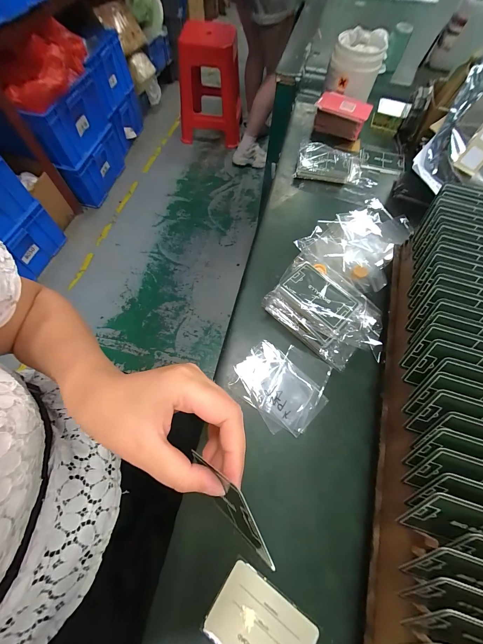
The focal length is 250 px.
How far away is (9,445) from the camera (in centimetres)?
18.7

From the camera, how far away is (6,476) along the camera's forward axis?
0.607 ft

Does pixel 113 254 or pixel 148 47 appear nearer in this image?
pixel 113 254

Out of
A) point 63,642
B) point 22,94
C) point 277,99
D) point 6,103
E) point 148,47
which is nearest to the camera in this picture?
point 63,642

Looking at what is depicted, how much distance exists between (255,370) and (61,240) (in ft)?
4.553

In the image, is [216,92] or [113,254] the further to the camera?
[216,92]

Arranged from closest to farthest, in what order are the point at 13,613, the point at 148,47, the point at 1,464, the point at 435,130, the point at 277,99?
the point at 1,464 < the point at 13,613 < the point at 435,130 < the point at 277,99 < the point at 148,47

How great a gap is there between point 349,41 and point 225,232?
0.982 metres

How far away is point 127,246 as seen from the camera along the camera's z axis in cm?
131.0

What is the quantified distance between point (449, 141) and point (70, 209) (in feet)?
5.155

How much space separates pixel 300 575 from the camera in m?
0.225

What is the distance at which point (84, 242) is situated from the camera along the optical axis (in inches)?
51.39

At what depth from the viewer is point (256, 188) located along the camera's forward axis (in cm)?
152.6

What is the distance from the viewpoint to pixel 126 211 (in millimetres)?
1428

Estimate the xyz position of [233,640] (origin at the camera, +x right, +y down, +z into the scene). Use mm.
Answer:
(-7, 265, 205)

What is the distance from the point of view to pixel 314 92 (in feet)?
1.832

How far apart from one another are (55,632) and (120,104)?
207.7 cm

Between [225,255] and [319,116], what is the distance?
0.880 metres

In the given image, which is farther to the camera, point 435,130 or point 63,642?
point 435,130

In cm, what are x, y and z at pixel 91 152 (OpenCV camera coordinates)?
(-78.6, -88.7, 129.0)

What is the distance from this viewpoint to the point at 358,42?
0.467 metres

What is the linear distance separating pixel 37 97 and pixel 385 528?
1737 mm

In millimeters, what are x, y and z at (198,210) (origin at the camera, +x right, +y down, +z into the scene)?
(-255, -664, 1467)
